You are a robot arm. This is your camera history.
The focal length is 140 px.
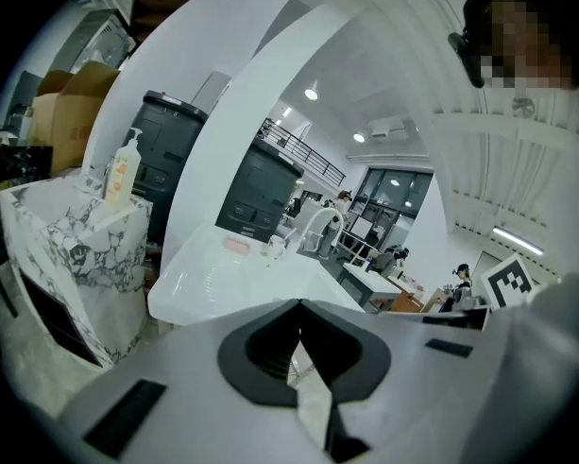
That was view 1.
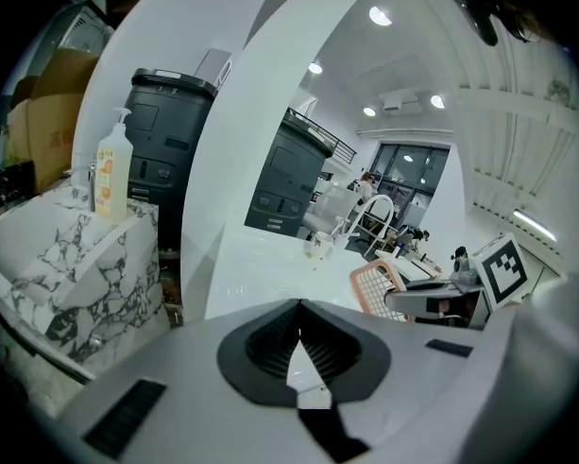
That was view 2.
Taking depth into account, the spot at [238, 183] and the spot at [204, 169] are 0.12 metres apart.
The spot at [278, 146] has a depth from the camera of 0.69 metres.
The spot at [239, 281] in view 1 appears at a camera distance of 0.43 metres.
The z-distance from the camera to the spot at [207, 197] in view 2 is 0.42 metres.
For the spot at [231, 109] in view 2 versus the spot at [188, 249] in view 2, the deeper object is the spot at [188, 249] in view 2.
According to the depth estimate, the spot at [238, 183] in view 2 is 0.44 metres from the camera.
